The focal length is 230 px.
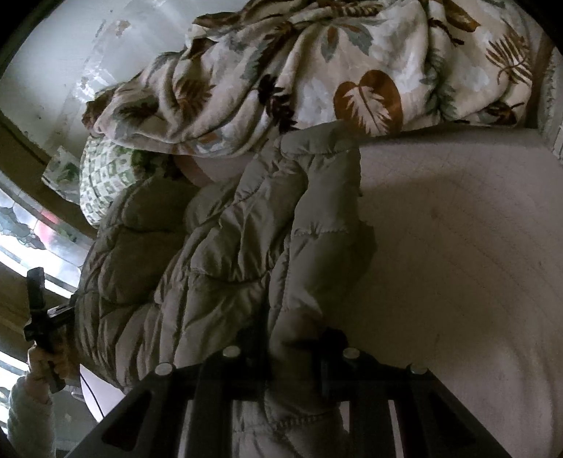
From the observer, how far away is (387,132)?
306 millimetres

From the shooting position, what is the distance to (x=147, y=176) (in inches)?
16.88

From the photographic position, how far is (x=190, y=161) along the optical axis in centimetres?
48.1

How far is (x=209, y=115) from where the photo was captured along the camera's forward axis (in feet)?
1.20

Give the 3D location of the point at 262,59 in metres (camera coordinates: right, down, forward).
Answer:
(-0.033, -0.282, 0.296)

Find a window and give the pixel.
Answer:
(31, 226)

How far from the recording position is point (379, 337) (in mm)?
211

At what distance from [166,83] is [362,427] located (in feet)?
1.85

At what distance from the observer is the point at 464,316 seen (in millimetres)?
173

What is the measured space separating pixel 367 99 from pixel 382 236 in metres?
0.21

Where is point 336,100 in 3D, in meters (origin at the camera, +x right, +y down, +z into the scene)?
(0.084, -0.203, 0.307)

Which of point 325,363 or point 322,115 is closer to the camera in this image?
point 325,363

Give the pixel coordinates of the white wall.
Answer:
[83,47]

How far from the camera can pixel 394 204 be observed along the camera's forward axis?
28.2 centimetres

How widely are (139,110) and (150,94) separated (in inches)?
2.52

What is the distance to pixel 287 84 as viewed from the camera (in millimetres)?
308

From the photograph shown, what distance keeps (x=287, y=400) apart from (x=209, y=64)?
0.51 m

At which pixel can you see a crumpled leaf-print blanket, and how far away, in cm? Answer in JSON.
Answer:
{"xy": [320, 72], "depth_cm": 29.1}

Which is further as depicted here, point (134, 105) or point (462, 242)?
point (134, 105)
